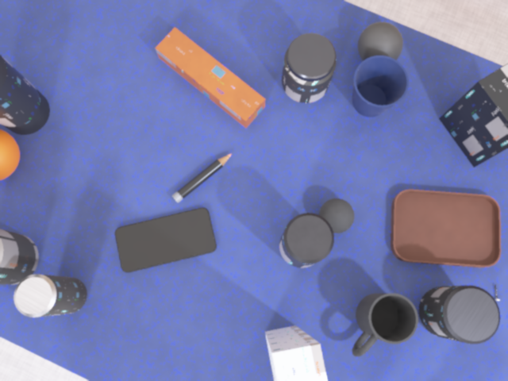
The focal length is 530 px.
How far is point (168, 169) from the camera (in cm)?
82.6
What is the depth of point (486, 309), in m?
0.68
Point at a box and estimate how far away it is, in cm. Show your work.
Location: (210, 77)
Edge pixels: (163, 39), (257, 114)
Size in the image = sqrt((257 - 163)^2 + (114 - 39)^2) = 120 px
Physical size ≈ 18.8 cm
Depth = focal length * physical size / size in the image = 530 * 18.8 / 120 = 83.0 cm
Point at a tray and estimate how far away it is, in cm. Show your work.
Location: (445, 228)
Edge pixels: (391, 224), (500, 232)
Size in the image = sqrt((500 - 391)^2 + (232 - 224)^2) = 109 px
Physical size ≈ 16.5 cm
Depth = focal length * physical size / size in the image = 530 * 16.5 / 109 = 80.2 cm
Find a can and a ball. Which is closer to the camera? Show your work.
Can: at (459, 313), depth ≈ 67.7 cm
Ball: at (337, 214), depth ≈ 76.0 cm
Compare the depths: 67.7 < 76.0
Closer to the camera: can
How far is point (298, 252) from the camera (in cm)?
68.0
